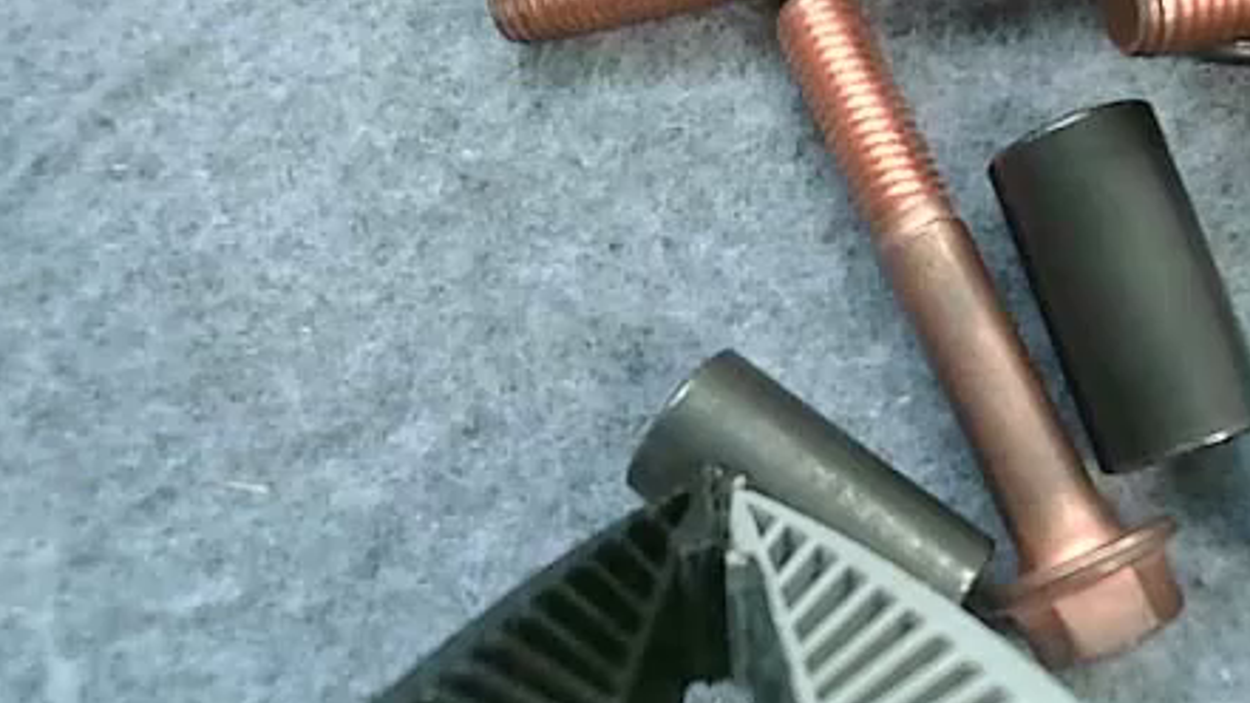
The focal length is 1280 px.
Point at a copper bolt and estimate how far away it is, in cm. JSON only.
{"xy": [1095, 588], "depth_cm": 12.1}
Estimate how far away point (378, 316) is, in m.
0.146
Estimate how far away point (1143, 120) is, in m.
0.125
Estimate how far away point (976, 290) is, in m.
0.130
